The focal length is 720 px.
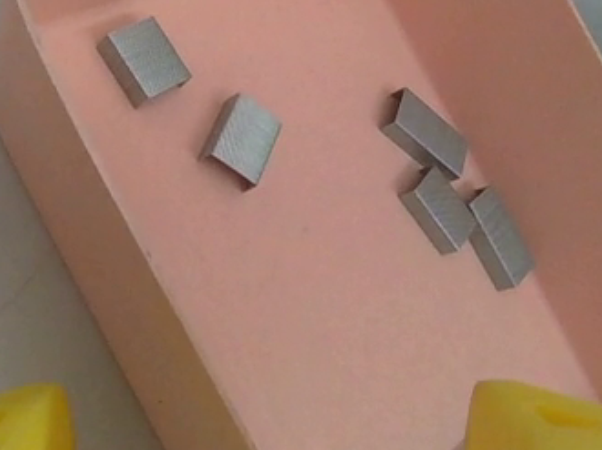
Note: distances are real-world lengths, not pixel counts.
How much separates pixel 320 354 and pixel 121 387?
0.147ft

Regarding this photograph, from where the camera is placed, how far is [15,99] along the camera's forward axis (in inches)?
4.25

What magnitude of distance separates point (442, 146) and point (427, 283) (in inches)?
1.45

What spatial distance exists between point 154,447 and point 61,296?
32mm

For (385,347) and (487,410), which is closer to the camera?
(487,410)

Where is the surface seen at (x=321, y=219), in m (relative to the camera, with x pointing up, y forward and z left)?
(0.001, 0.167, -0.005)

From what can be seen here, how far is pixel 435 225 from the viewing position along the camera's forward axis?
0.184 metres

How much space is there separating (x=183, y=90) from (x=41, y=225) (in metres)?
0.043

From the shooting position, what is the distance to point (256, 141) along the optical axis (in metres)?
0.155

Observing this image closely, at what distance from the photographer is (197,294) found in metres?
0.143

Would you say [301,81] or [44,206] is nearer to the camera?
[44,206]

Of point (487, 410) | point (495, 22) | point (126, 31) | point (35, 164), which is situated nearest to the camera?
point (487, 410)

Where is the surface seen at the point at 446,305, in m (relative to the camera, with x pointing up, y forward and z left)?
(-0.020, 0.185, -0.036)

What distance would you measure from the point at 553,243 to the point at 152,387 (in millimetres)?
129

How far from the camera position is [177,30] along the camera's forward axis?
0.154 m

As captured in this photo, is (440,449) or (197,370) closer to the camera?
(197,370)

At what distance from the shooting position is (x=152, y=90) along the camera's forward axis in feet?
0.466

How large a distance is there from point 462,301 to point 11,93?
12.5 cm

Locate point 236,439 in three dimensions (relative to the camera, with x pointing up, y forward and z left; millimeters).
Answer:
(-29, 99, 9)

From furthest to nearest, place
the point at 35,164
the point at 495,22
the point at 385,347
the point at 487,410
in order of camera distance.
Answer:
the point at 495,22, the point at 385,347, the point at 35,164, the point at 487,410

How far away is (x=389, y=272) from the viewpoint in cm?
17.6

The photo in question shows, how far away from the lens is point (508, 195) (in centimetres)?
20.5

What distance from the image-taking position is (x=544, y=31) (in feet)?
0.610
